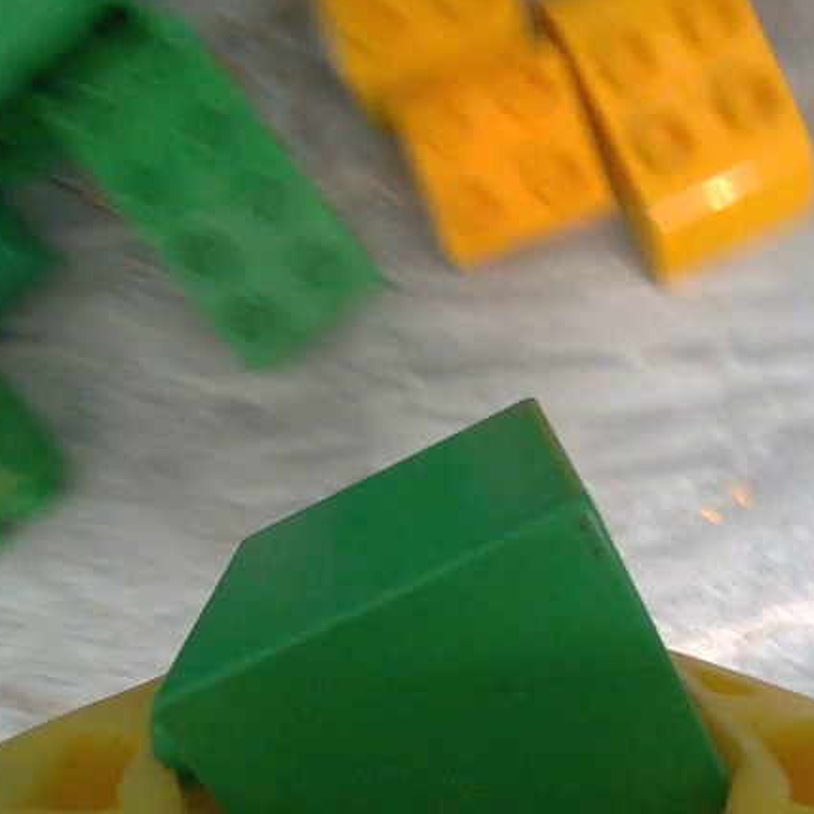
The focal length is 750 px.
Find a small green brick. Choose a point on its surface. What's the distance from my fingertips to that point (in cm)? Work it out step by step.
Where the fingertips would meet: pixel (447, 700), depth ≈ 9.3 cm
Small green brick: pixel (143, 105), depth ≈ 13.8 cm
Forward = object depth - fingertip depth = 13.8 - 9.3 = 4.5 cm
Right of the fingertips ≈ -5.6 cm
Down from the fingertips ≈ -9.4 cm
Total distance = sqrt(forward^2 + right^2 + down^2) = sqrt(4.5^2 + (-5.6)^2 + (-9.4)^2) = 11.8 cm
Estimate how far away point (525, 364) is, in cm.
15.8
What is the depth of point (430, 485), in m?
0.081
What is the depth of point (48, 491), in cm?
16.0
